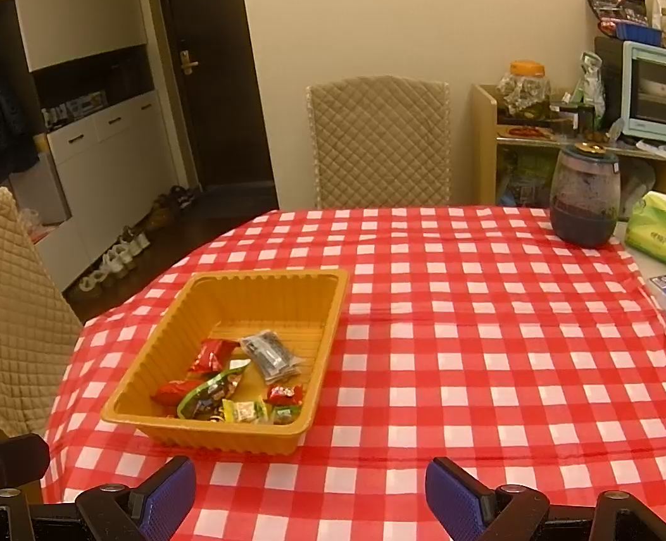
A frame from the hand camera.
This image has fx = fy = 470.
need distance pixel [663, 319] to pixel [589, 245]
In cm, please. Number only. Answer: 22.0
Which has the larger depth value, pixel [663, 319] or pixel [548, 44]? Answer: pixel [548, 44]
Estimate the camera's range to pixel [1, 21]. In cm, please. Number only. Answer: 172.1
Distance from pixel [382, 310] to pixel [1, 21]? In cm, please. Number only. Answer: 245.7
Would you say pixel [53, 301] or pixel [470, 90] is farther from the camera? Answer: pixel [470, 90]
What's the z-distance of pixel [589, 245] from the camera? In cm, please. Number only. Answer: 72.9
